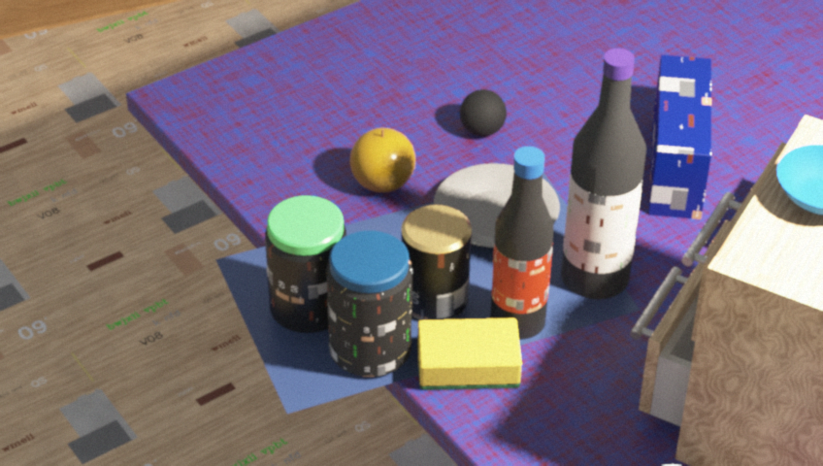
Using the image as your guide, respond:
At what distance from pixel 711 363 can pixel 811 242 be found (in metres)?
0.148

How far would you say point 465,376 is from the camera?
1802 millimetres

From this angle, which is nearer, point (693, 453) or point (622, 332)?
point (693, 453)

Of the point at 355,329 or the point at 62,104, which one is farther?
the point at 62,104

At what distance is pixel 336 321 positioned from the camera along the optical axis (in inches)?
70.40

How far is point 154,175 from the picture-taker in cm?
306.5

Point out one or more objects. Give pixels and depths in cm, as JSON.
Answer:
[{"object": "ball", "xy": [482, 113], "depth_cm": 207.9}, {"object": "jar", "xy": [301, 261], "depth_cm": 179.5}]

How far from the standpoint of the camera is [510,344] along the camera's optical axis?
181.4 centimetres

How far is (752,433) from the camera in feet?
5.485

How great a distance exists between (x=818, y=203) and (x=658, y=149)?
0.344 meters

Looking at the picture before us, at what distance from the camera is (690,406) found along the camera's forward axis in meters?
1.693

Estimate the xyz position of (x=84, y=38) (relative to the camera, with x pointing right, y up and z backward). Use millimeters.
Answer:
(-626, 373, -3357)

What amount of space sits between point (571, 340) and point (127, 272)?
1200 millimetres

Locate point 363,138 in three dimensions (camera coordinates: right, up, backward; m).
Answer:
(-0.055, 0.109, -2.014)

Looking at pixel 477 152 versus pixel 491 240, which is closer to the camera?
pixel 491 240

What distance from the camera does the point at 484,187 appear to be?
80.33 inches

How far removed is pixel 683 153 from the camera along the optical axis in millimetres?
1950

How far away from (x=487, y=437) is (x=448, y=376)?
0.254 feet
